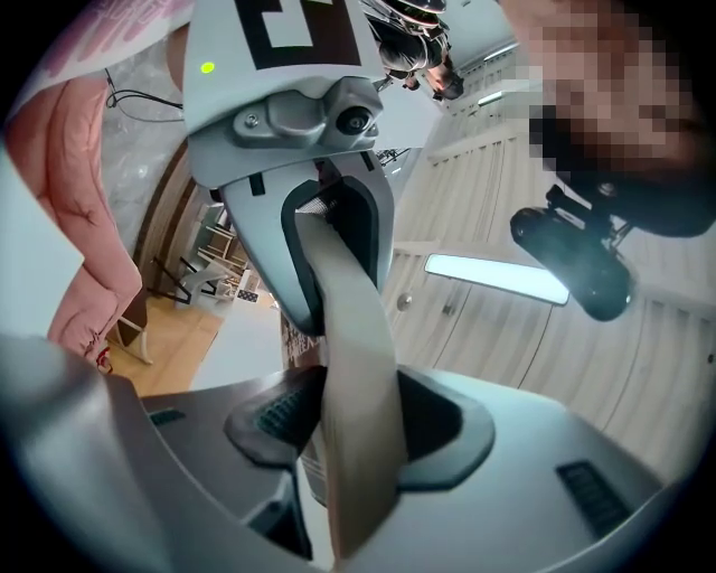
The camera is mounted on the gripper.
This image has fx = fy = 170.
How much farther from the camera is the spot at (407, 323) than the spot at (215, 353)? ~67 centimeters.
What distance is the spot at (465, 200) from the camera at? ~171 centimeters.
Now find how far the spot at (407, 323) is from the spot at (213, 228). ~265 centimeters.
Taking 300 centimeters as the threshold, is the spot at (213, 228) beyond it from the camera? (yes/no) No.
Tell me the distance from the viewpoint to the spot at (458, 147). ~182 centimeters.
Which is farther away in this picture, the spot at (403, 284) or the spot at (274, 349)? The spot at (403, 284).
